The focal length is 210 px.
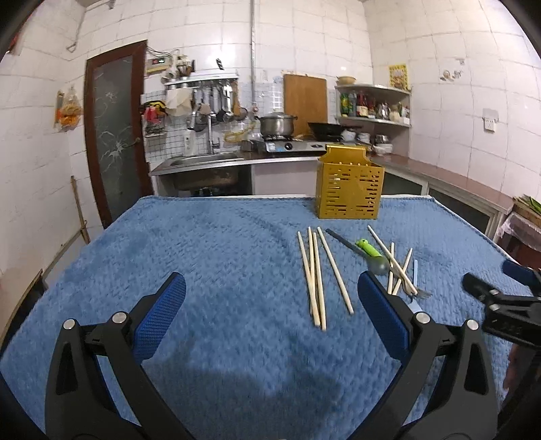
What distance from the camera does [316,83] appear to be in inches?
64.02

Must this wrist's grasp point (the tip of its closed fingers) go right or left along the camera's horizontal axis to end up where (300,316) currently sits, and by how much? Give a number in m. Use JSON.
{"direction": "right", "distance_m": 0.037}

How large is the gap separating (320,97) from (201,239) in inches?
72.24

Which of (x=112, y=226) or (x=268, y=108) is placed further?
(x=268, y=108)

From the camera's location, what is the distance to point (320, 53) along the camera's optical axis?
1.527m

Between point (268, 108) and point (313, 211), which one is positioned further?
point (268, 108)

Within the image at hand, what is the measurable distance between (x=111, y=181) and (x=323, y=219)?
75.28 inches

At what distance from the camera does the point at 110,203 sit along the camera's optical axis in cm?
156.8

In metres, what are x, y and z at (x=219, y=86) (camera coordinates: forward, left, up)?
(1.399, 0.402, 1.029)

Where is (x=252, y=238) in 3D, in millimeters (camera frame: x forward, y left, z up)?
(399, 33, -44)

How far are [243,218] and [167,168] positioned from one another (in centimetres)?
89.2

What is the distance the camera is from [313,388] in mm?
143

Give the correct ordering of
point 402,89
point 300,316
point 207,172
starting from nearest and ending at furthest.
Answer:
point 300,316, point 207,172, point 402,89

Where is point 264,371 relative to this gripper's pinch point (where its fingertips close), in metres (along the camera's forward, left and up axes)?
(0.034, 0.005, -0.119)

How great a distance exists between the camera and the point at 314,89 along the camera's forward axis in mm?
1644

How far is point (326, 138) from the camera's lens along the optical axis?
1.483 metres

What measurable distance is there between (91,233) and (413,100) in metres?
3.384

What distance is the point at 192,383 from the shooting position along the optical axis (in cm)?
14.4

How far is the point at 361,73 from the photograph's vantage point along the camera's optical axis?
1.701 metres

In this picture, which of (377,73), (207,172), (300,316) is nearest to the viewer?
(300,316)

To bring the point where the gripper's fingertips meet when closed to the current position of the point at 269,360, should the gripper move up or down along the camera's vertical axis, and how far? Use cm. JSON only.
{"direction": "down", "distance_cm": 11.3}

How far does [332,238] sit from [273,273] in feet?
0.501

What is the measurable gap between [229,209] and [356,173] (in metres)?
0.320

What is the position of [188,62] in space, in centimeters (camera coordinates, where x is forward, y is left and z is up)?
(125.4, 66.0, 123.8)

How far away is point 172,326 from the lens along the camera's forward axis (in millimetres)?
207

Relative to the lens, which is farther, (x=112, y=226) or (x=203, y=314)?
(x=112, y=226)

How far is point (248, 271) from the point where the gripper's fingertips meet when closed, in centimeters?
19.0
